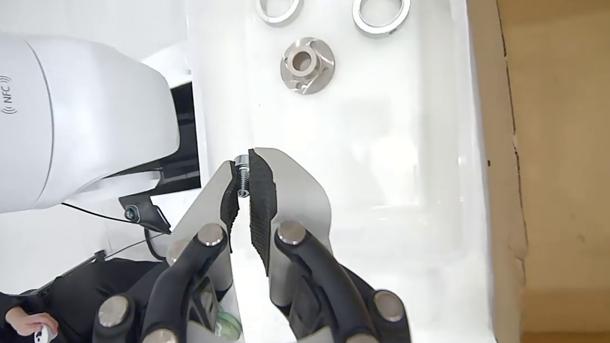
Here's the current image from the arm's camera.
Prompt: How distant is the small bolt at (x=241, y=173) from the flanged hub at (x=321, y=69)? (Unit: cm)
Response: 17.8

Prompt: Teleop here, how wide is the flanged hub so I can set the jaws? (Unit: cm)
Response: 5.5

Prompt: Estimate how far from the lens the flanged hub is. (Unit: cm)
Response: 25.9

